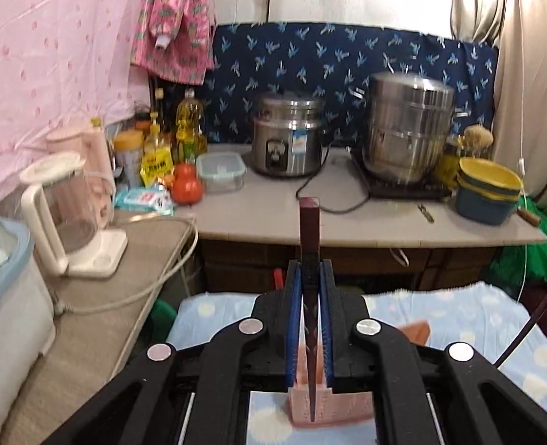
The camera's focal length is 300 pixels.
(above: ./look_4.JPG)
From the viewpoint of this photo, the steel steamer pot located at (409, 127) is 30 in away.
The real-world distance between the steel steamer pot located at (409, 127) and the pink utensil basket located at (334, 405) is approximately 29 in.
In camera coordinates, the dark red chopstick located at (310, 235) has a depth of 4 in.
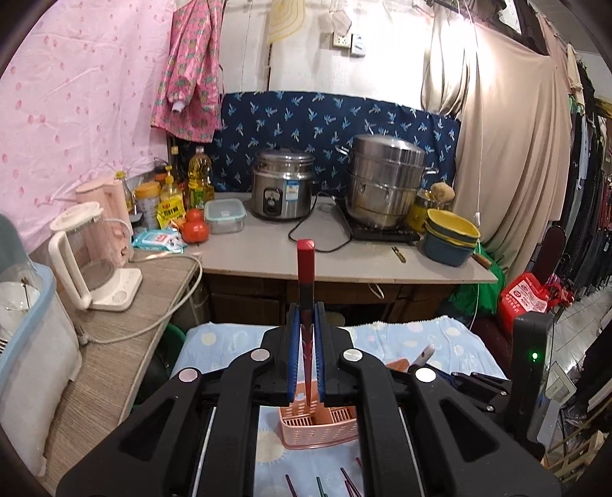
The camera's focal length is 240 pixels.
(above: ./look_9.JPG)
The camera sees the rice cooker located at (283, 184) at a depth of 32 in.
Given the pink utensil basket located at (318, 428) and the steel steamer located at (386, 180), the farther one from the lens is the steel steamer.
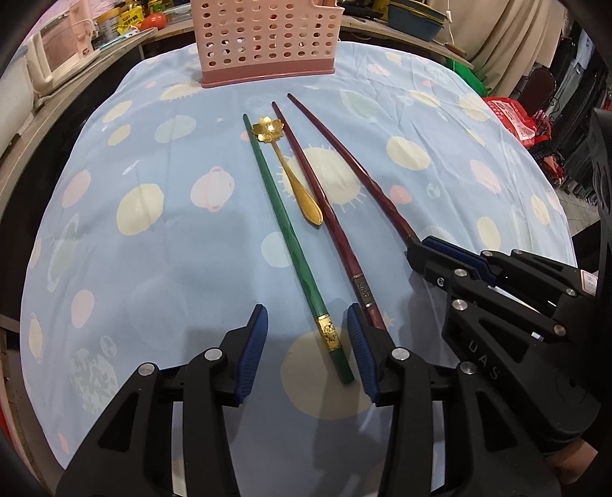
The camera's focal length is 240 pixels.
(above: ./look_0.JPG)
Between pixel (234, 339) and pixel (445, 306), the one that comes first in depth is pixel (234, 339).
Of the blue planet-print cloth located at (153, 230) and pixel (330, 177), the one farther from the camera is pixel (330, 177).
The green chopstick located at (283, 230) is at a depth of 6 in.
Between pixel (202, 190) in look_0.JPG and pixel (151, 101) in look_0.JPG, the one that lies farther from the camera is pixel (151, 101) in look_0.JPG.
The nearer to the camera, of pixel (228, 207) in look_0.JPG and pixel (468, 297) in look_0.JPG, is pixel (468, 297) in look_0.JPG.
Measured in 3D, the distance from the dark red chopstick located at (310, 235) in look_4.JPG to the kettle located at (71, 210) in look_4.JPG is 23 in.
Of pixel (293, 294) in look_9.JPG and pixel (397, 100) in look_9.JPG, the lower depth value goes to pixel (293, 294) in look_9.JPG.
